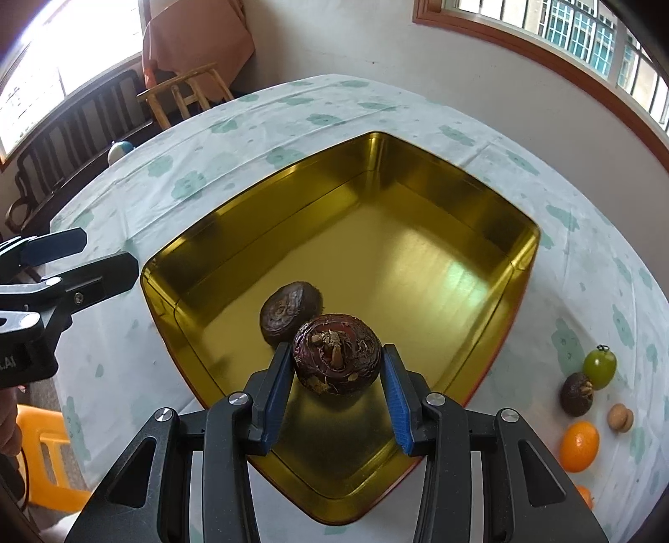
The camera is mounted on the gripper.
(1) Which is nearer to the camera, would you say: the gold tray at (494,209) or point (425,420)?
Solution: Point (425,420).
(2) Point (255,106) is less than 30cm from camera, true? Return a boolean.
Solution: False
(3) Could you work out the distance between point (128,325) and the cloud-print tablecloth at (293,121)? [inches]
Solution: 13.0in.
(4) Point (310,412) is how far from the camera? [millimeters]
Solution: 129mm.
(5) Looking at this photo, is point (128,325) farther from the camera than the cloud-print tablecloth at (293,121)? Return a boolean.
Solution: False
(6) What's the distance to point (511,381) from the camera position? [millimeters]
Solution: 135mm.
